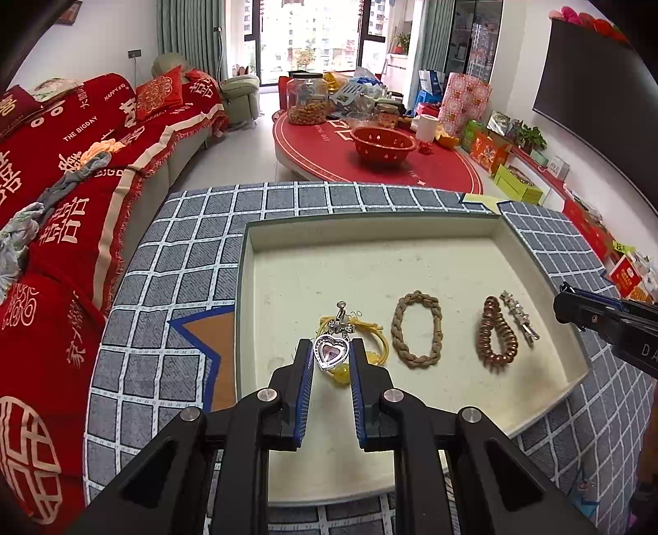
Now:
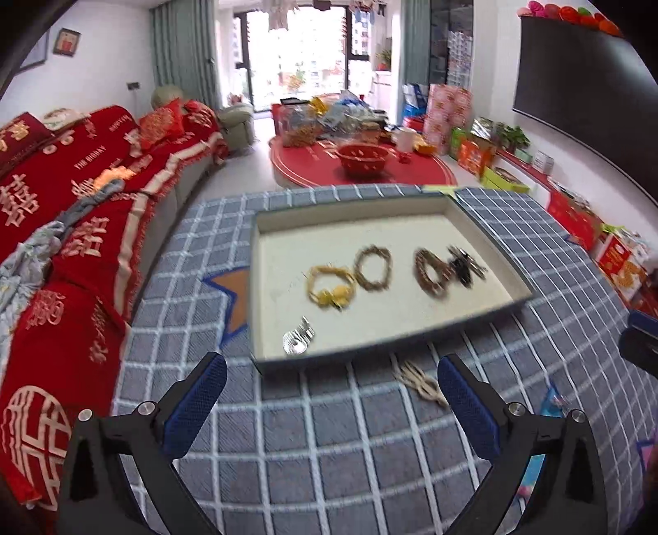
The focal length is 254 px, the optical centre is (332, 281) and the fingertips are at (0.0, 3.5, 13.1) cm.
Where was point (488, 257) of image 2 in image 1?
[545, 311]
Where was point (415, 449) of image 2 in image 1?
out of view
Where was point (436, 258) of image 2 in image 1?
[501, 318]
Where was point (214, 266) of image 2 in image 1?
[188, 301]
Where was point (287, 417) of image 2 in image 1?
out of view
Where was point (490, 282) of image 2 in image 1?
[548, 353]
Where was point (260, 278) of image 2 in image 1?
[252, 330]
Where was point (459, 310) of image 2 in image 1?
[527, 406]
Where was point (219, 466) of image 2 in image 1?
out of view
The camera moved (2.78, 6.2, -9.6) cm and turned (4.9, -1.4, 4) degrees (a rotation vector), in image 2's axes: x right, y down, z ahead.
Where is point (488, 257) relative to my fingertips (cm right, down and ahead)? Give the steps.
In image 1: (545, 311)
Lens distortion: too large to triangulate
Depth by eye: about 28.9 cm
Right of the camera: about 20.7 cm
Down from the camera: about -3.2 cm
Offset = (right, down, depth) - fingertips = (20.7, -3.2, 28.9) - (0.0, 3.5, 13.1) = (20.7, -6.7, 15.8) cm
Would the fingertips close on that exact spot? no
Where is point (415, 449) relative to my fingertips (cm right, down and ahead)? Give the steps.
In image 1: out of view, so can't triangulate
Depth by eye: about 15.5 cm
Right of the camera: about 6.3 cm
Down from the camera: about 12.7 cm
Offset = (right, down, depth) - fingertips = (6.3, 12.7, 15.5) - (0.0, 3.5, 13.1) = (6.3, 9.2, 2.4) cm
Would the fingertips close on that exact spot? no
